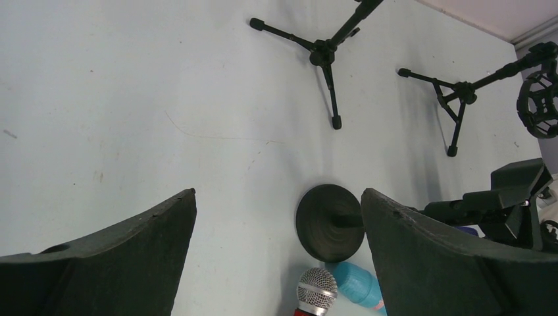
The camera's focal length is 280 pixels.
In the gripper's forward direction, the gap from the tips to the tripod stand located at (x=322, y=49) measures 33.0 cm.
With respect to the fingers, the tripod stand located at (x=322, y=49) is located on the right.
